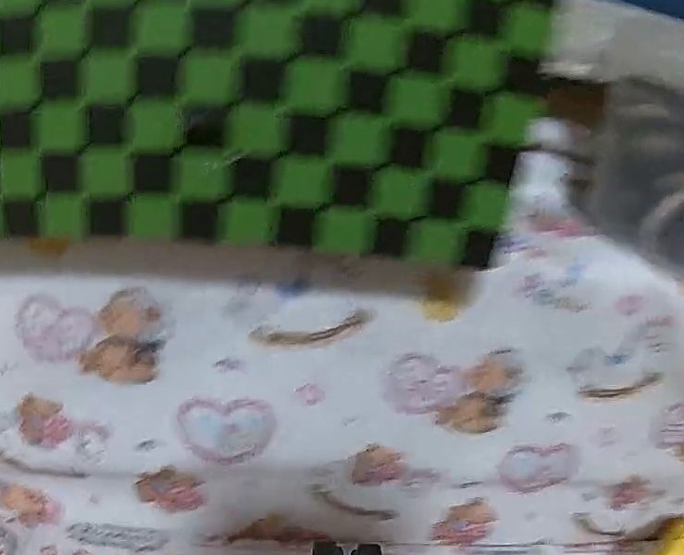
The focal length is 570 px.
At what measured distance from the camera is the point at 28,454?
19.6 centimetres

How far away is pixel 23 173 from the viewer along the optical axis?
0.139m

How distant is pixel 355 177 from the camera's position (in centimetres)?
15.2

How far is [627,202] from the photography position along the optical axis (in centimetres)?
22.7

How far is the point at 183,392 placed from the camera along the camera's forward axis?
0.639 feet

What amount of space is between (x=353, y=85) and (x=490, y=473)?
165mm

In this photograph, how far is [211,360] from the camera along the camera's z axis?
0.191m

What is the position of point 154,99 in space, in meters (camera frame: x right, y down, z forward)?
(-0.047, -0.048, 0.137)

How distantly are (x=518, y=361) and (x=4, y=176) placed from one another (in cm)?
18.3

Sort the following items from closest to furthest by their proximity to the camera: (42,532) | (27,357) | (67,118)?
(67,118) < (27,357) < (42,532)

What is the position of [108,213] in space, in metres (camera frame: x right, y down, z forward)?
(-0.063, -0.020, 0.148)

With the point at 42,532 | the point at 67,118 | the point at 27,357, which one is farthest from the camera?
the point at 42,532

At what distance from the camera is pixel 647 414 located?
8.78 inches

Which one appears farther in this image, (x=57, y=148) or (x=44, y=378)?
(x=44, y=378)

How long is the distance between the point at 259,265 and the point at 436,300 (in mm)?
60

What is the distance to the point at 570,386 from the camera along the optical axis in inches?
8.36

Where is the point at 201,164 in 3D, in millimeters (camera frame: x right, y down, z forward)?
(-36, -31, 146)

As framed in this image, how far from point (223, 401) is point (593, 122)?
0.240 m

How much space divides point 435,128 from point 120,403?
0.141 metres

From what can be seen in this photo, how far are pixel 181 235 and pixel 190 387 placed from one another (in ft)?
0.215

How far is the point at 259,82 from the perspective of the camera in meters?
0.139

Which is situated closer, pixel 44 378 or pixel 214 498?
pixel 44 378

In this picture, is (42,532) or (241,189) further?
(42,532)
